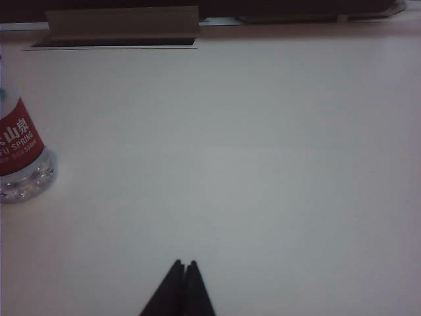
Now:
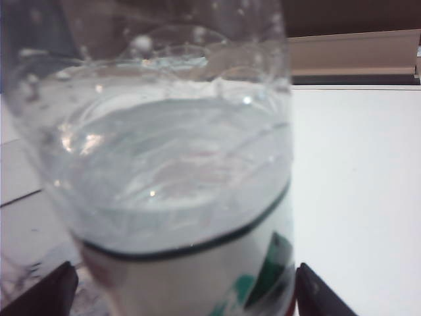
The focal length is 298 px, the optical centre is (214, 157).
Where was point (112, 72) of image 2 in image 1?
out of view
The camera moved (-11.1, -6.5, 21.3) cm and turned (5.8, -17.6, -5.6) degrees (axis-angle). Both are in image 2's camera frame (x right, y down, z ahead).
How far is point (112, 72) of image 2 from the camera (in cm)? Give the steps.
Same point in image 1: out of view, so can't triangulate
Estimated depth ≈ 62.4 cm
